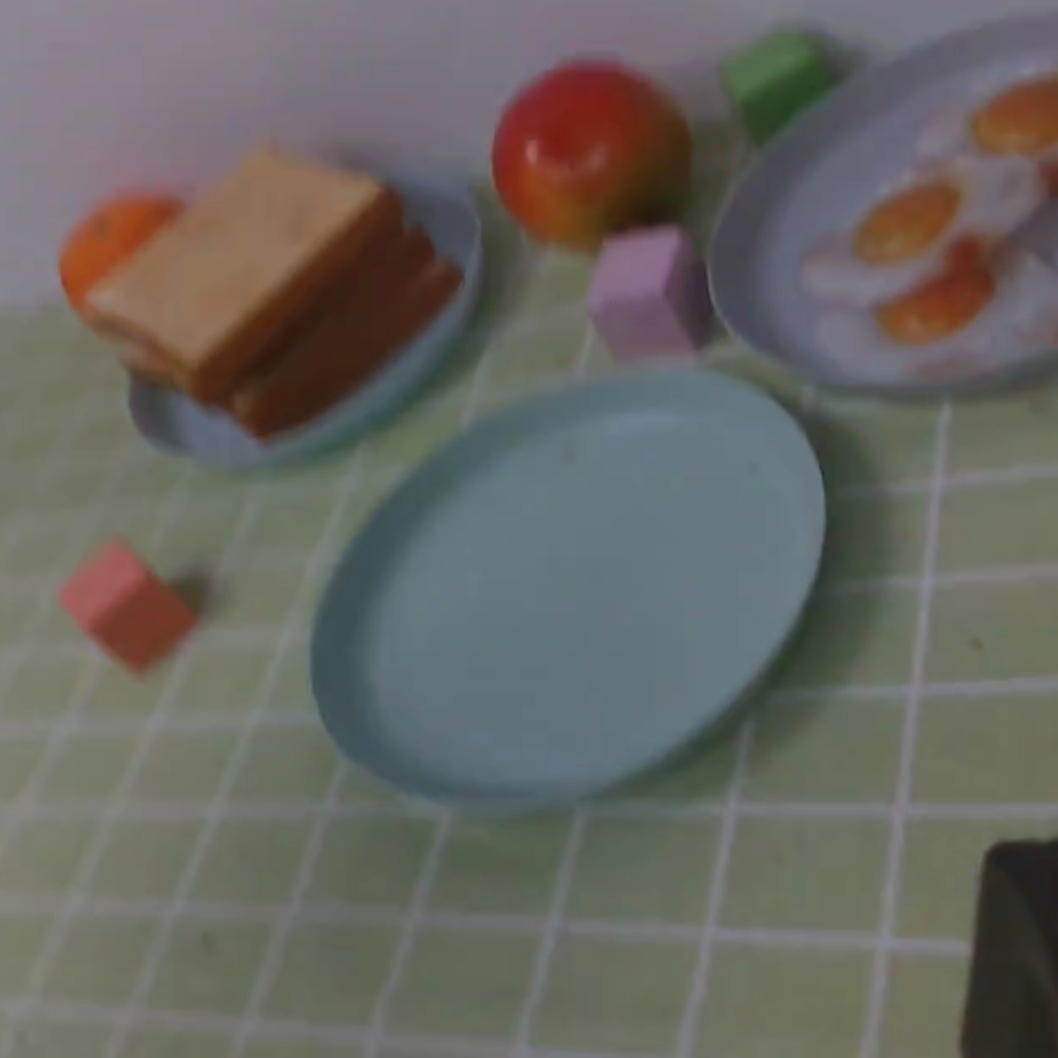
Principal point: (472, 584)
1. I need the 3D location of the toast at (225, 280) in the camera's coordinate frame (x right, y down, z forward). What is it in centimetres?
(-10.5, -13.0, 65.5)
